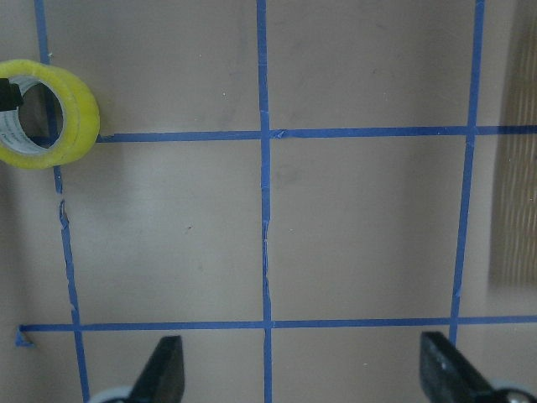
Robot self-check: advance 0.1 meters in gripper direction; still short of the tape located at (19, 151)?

Yes.

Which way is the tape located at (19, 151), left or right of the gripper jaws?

left

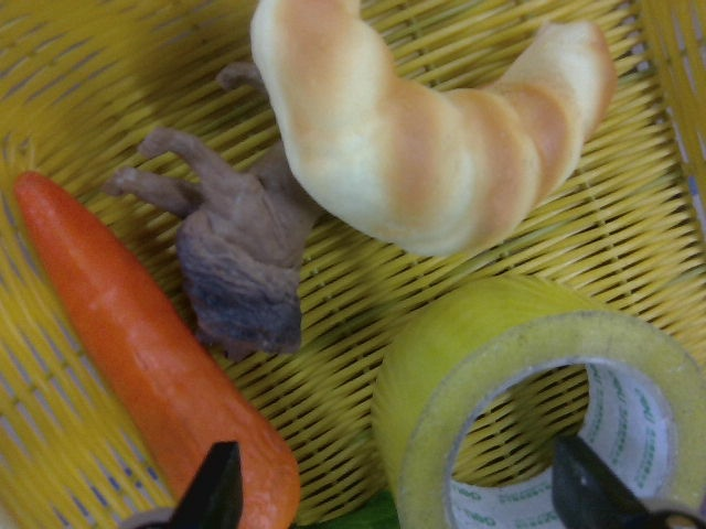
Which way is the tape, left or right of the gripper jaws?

right

